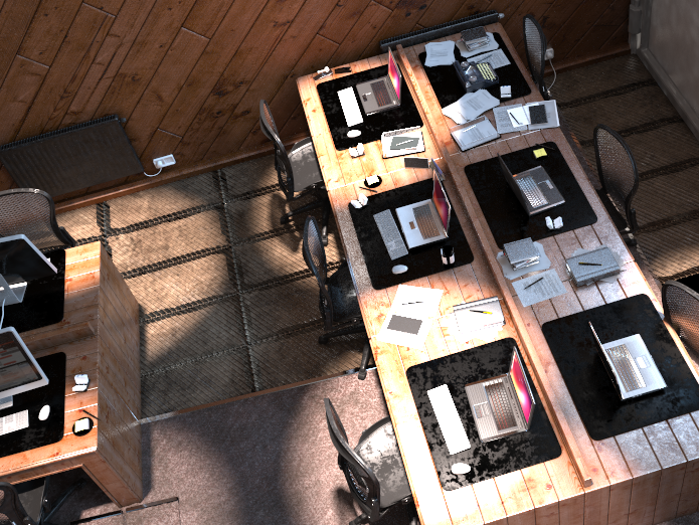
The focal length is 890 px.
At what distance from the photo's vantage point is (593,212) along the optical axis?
5802 millimetres

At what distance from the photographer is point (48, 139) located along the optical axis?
7.33 meters

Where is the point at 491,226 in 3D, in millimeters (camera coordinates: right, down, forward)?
(944, -238, 5897)

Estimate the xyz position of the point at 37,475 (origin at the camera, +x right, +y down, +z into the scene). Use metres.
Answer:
(-1.87, 1.28, 5.48)

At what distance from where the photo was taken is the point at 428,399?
5.13 meters

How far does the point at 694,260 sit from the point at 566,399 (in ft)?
6.59

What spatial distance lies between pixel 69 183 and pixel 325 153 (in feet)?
7.85

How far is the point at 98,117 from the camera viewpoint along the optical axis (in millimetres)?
7378

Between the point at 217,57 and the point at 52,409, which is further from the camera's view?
the point at 217,57

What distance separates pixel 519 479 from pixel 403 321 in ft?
4.18

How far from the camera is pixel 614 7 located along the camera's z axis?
7573 mm

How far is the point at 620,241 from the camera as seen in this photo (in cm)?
561

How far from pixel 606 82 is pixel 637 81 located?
0.26 meters

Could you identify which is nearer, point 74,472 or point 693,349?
point 693,349

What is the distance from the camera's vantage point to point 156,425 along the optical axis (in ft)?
20.6

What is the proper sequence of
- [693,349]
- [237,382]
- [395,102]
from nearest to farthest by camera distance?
[693,349], [237,382], [395,102]

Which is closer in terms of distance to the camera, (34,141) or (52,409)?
(52,409)

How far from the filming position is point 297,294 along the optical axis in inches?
269

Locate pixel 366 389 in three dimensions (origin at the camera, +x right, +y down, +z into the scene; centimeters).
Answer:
(12, 88, 615)

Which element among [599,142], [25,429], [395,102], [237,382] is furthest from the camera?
[395,102]

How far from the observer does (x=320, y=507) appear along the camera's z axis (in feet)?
18.5

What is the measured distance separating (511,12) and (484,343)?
3358mm

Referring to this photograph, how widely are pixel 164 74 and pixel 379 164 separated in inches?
77.9
